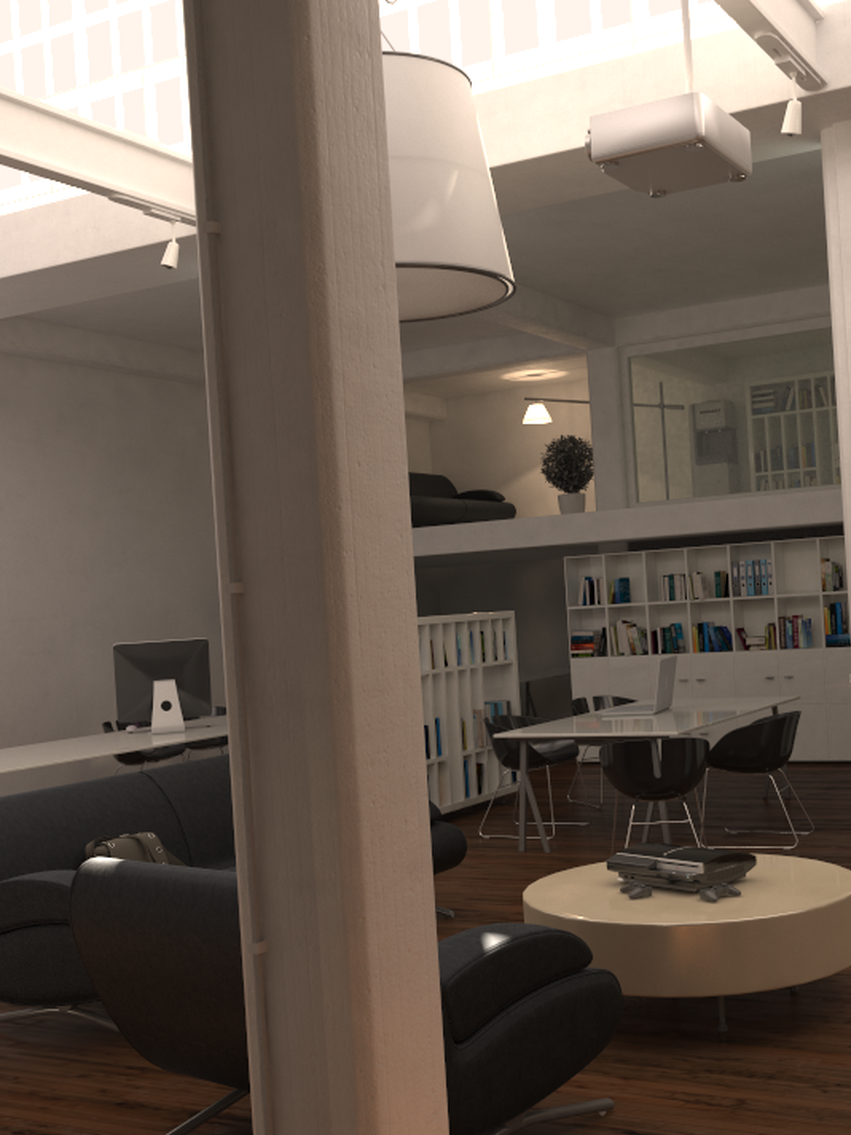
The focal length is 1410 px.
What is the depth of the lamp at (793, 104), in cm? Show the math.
Edges: (795, 80), (795, 136)
Actual size ≈ 33.0 cm
Size in the image = 136 - 80 = 56 px
Depth = focal length * actual size / size in the image = 1410 * 33.0 / 56 = 830.9 cm
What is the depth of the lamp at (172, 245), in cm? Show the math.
Edges: (172, 221), (169, 269)
Actual size ≈ 35.6 cm
Size in the image = sqrt((172 - 169)^2 + (269 - 221)^2) = 48 px
Depth = focal length * actual size / size in the image = 1410 * 35.6 / 48 = 1045.8 cm
